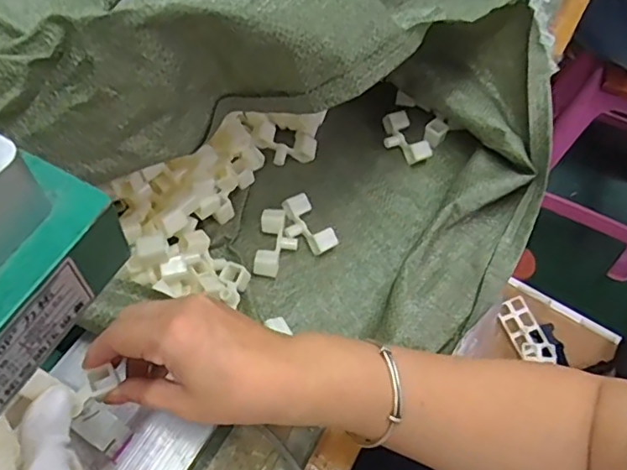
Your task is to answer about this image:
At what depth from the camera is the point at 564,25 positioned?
68.6cm

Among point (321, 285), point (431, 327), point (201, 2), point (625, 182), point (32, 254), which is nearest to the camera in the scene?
point (32, 254)

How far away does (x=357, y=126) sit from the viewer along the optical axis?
0.584 m

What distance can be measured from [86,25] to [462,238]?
0.347 m

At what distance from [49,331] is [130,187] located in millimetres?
296

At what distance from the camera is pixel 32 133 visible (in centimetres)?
33.1

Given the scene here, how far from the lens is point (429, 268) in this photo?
477 mm

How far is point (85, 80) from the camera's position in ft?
1.029

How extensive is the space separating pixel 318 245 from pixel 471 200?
139 mm

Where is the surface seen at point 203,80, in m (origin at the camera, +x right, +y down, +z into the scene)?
(-0.073, -0.102, 0.363)

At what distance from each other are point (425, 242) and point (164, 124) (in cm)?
24.1

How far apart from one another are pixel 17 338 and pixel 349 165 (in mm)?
437

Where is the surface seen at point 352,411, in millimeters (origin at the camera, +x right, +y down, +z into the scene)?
(23, 101, 318)

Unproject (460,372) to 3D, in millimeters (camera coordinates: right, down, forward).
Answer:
(90, 84, 342)

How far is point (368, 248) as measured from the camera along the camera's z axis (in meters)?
0.511

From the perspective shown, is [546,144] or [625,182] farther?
[625,182]

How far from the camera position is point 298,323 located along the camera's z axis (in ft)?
1.533

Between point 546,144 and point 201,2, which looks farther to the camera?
point 546,144

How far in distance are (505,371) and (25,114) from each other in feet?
1.087

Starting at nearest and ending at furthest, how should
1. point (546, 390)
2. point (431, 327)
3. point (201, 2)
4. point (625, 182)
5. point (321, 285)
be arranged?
1. point (201, 2)
2. point (546, 390)
3. point (431, 327)
4. point (321, 285)
5. point (625, 182)

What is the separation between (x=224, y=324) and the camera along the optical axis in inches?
12.25

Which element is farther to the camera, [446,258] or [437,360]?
[446,258]

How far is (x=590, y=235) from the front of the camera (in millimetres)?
1268
